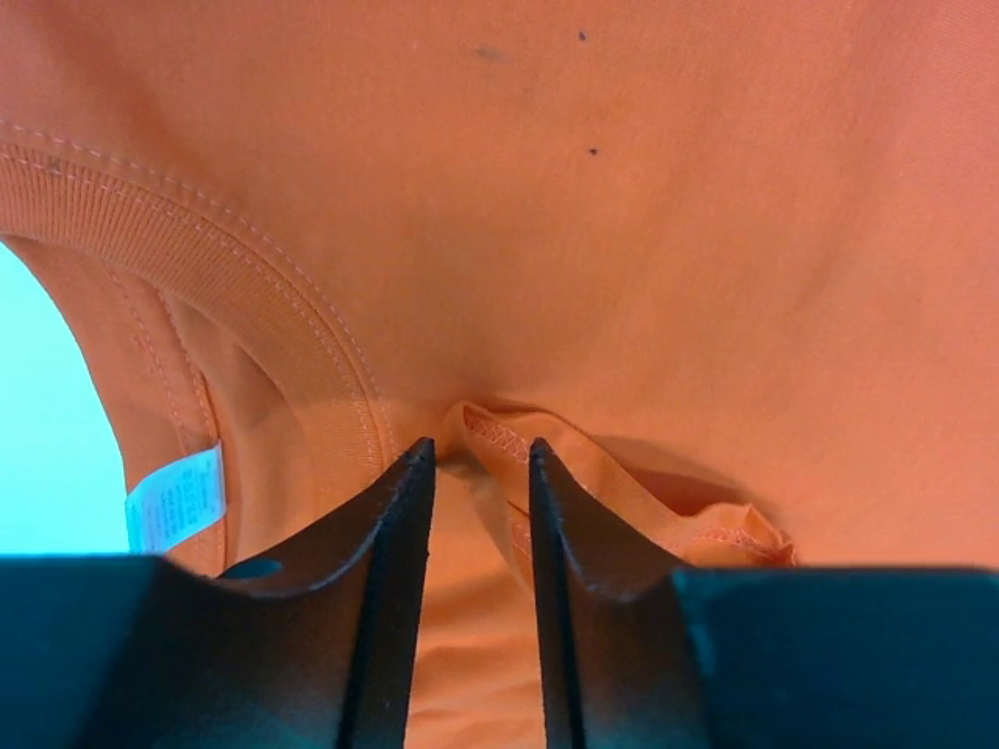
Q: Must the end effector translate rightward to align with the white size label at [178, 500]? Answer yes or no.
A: No.
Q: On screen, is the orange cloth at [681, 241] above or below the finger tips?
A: Above.
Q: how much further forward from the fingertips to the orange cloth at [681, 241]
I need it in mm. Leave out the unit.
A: 39
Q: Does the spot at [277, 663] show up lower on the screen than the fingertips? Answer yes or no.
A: Yes.
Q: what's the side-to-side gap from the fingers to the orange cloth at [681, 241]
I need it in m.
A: right 0.049
